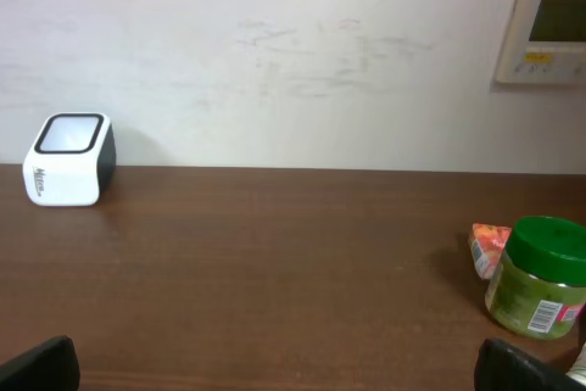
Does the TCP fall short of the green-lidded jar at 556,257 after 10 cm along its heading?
yes
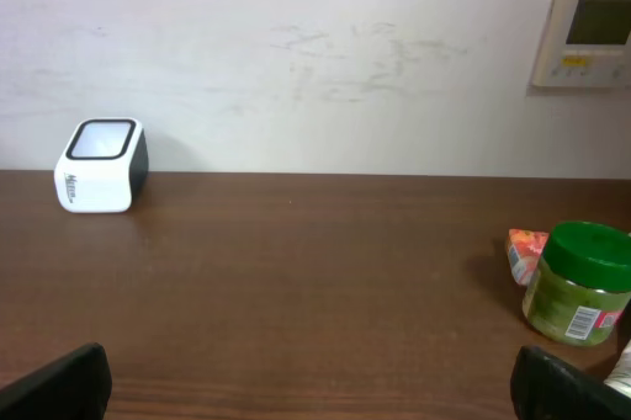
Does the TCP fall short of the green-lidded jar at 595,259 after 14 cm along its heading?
yes
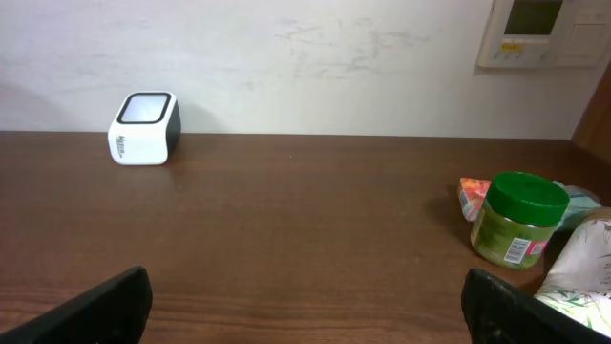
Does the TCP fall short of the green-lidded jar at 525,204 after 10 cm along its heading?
yes
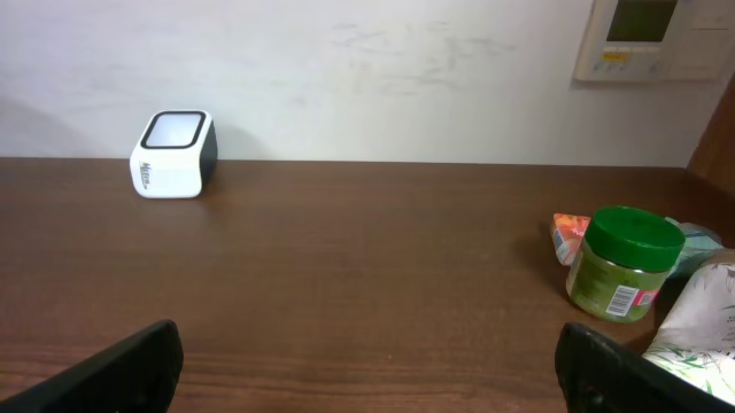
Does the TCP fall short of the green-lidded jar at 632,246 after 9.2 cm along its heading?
yes
